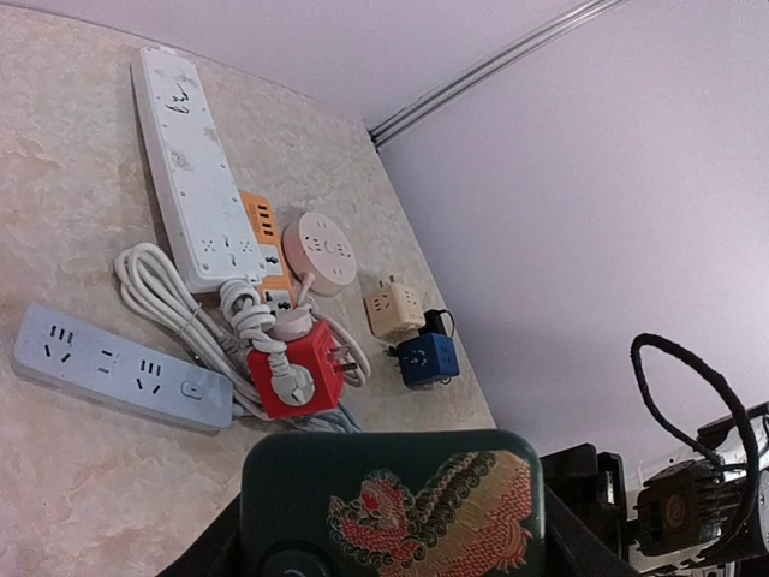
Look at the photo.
(1) If the white power strip at (63, 351) stays put, which way does the beige cube at (393, 307) go to reach it, right or left?
Solution: left
(2) I'm curious, is the beige cube at (393, 307) wider than 10 centimeters?
Solution: no
(3) Is the beige cube at (393, 307) positioned nearer to the camera than the white power strip at (63, 351), or farther away from it? Answer with closer or farther.
Solution: farther
